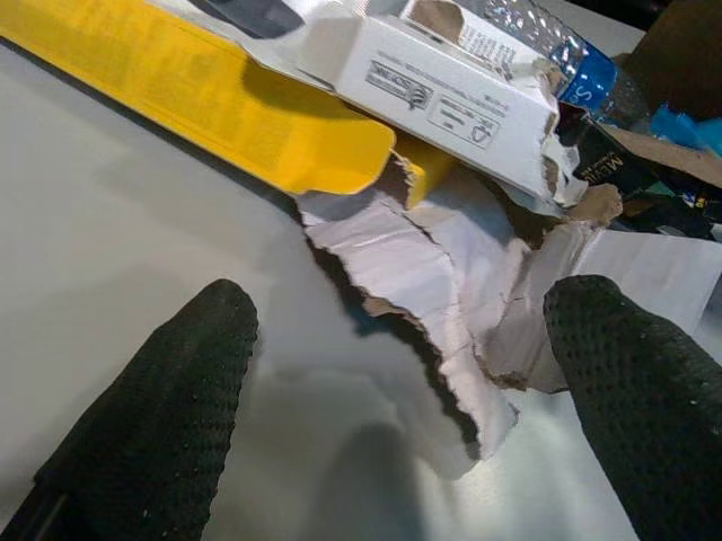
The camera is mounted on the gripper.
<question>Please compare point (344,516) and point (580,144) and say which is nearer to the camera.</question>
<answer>point (344,516)</answer>
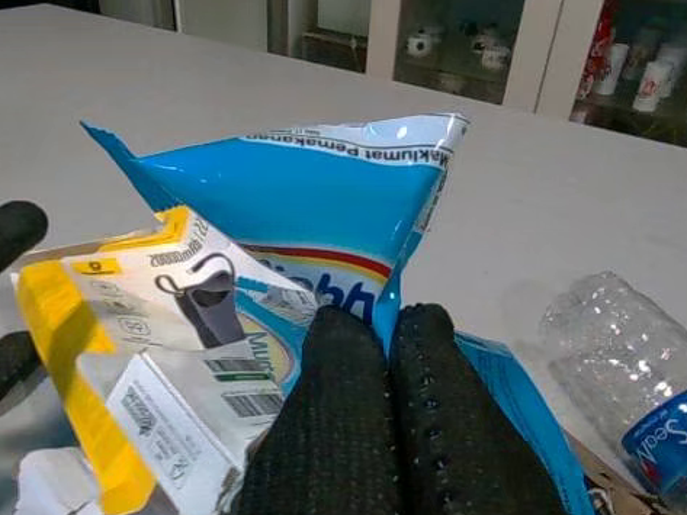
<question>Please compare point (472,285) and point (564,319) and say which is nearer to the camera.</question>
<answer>point (564,319)</answer>
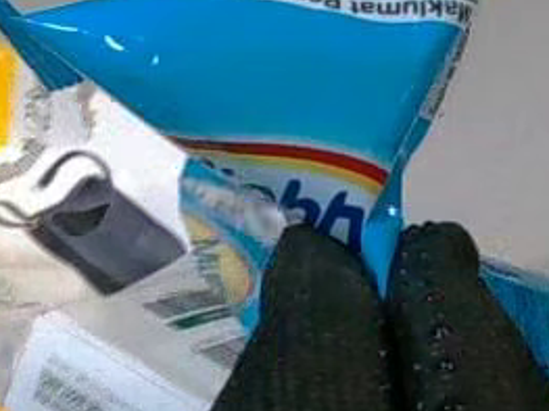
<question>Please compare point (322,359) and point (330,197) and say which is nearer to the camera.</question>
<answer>point (322,359)</answer>
